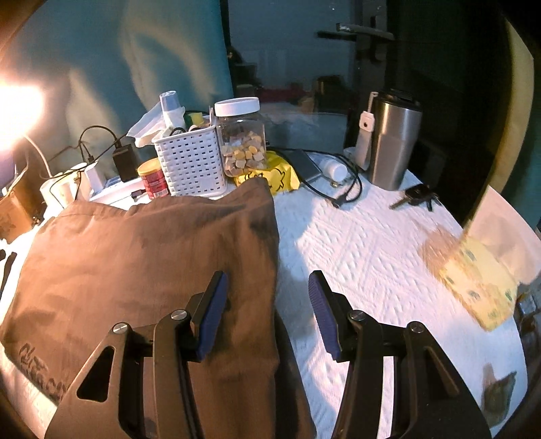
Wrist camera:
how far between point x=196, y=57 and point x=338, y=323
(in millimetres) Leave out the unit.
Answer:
359
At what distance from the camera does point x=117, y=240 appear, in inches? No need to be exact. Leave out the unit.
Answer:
9
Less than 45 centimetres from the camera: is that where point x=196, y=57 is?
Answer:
yes
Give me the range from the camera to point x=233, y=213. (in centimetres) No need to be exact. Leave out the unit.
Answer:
27
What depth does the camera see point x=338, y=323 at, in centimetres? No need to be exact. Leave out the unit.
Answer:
7
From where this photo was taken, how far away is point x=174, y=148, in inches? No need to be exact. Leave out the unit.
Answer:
11
